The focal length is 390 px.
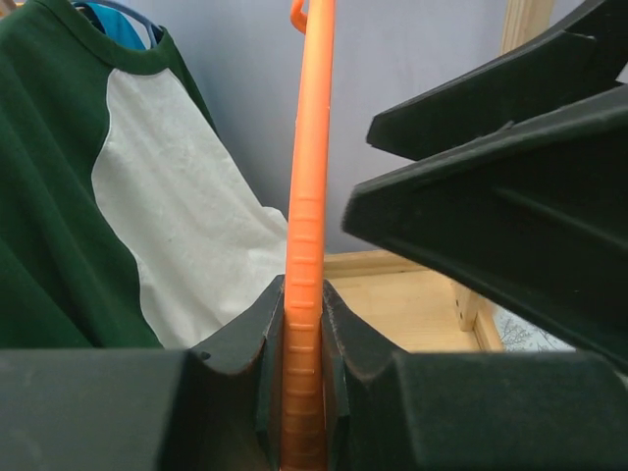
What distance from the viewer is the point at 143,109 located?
0.390 m

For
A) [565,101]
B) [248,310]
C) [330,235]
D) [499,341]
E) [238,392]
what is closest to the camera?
[238,392]

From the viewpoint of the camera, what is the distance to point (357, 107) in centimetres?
54.3

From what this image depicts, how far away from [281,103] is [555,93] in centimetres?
49.2

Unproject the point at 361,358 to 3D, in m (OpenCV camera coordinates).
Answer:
(0.011, 0.023, 0.073)

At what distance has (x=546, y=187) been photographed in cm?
7.6

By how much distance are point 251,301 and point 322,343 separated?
0.402 metres

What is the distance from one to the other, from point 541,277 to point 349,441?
5.6 centimetres

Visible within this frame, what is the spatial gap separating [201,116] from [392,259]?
1.234ft

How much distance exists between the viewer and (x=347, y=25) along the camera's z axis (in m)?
0.473

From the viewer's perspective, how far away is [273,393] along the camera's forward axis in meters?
0.082

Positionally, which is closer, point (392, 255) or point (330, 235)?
point (392, 255)

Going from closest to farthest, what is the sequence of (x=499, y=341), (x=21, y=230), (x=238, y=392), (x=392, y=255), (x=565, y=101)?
1. (x=238, y=392)
2. (x=565, y=101)
3. (x=21, y=230)
4. (x=499, y=341)
5. (x=392, y=255)

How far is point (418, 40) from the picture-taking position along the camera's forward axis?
454 millimetres

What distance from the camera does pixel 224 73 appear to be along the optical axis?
58.9 cm

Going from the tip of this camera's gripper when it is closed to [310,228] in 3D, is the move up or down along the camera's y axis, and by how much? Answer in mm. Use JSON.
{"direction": "up", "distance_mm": 21}

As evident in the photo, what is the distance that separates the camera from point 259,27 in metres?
0.521

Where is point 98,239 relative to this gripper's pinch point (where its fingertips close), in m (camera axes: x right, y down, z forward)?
(-0.158, -0.017, 0.145)

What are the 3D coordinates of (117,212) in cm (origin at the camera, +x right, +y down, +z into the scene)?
(-16.2, -2.3, 32.8)

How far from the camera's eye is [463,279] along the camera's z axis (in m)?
0.090

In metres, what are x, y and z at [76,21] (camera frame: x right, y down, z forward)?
(-0.185, -0.175, 0.306)

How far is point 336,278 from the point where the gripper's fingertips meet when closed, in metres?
0.542

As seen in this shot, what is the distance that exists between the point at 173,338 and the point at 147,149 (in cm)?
18.5

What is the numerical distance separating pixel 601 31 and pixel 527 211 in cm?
9.8

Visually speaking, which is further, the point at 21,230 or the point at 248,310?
the point at 21,230

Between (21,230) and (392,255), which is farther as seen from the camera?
(392,255)

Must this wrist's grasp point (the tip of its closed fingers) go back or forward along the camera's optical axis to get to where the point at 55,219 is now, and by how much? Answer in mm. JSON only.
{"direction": "forward", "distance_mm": 98}
